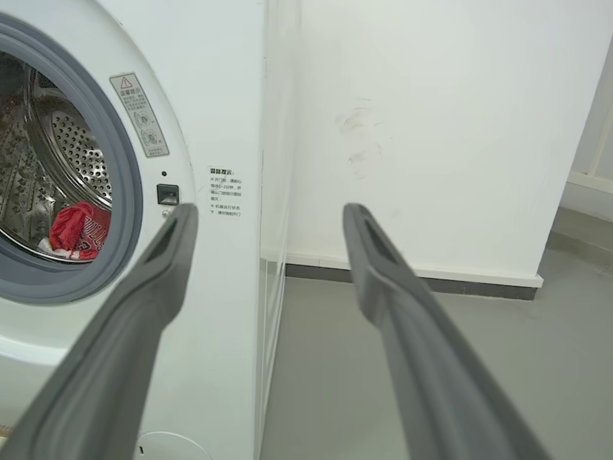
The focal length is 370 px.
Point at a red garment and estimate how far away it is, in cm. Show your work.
Location: (80, 224)
Endpoints: (71, 251), (89, 203)
Apparent size = √((89 - 71)² + (251 - 203)²) = 51 px
Actual size ≈ 7.5 cm
Depth = focal length × actual size / apparent size = 370 × 7.5 / 51 = 54.4 cm
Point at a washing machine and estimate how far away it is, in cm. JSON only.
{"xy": [45, 72], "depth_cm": 34.4}
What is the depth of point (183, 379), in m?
0.45
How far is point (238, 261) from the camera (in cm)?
37.0
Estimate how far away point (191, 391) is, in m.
0.45
